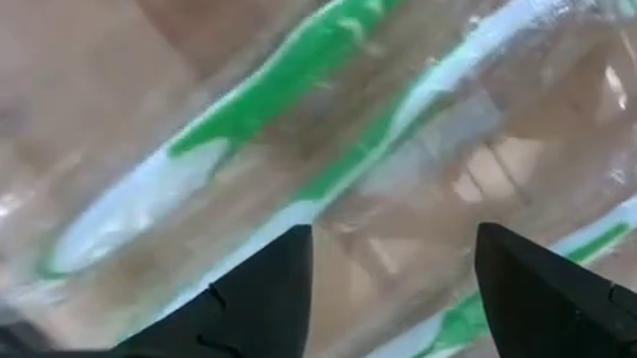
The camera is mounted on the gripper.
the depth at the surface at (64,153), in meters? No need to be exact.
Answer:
0.13 meters
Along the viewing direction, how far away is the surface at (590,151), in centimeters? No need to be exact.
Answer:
12 centimeters
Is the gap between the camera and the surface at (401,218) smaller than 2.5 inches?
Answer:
No
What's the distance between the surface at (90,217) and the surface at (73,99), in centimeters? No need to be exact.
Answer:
3 centimeters
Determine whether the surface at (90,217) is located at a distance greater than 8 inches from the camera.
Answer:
No
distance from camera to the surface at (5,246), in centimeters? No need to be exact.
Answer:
15 centimeters
